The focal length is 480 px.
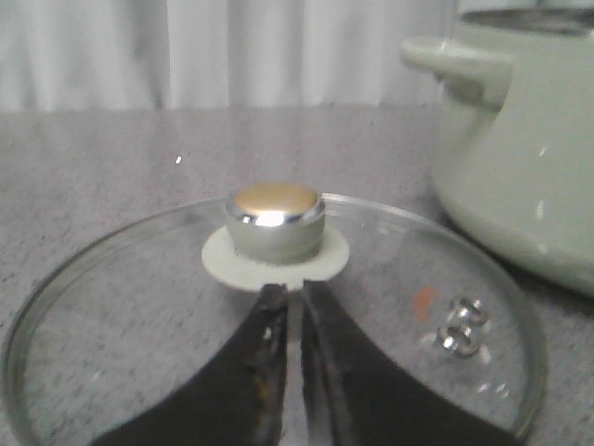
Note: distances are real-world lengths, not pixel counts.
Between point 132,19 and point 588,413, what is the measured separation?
601mm

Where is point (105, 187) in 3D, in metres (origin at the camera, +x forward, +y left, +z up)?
(0.394, 0.155, 0.029)

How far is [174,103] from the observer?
0.64 m

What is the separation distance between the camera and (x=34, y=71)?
60.8 cm

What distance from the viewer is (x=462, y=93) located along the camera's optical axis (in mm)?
267

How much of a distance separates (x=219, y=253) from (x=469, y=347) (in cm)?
12.1

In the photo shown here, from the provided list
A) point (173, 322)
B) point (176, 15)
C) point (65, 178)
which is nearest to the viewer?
point (173, 322)

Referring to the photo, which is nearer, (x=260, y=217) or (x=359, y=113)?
(x=260, y=217)

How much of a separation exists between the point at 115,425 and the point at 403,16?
57.8cm

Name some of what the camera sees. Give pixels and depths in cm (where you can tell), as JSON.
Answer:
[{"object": "glass lid", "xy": [127, 311]}, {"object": "pot", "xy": [529, 182], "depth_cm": 24.1}]

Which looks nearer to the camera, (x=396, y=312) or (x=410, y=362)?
(x=410, y=362)

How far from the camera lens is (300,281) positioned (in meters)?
0.22

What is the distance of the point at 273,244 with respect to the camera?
22.8 centimetres

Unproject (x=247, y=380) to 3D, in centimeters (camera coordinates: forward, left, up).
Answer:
(7.1, 0.7, -2.3)

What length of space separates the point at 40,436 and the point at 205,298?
96 mm

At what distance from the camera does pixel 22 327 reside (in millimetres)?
238

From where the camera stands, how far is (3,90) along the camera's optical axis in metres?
0.61

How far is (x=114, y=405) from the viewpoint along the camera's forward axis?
20.0 cm
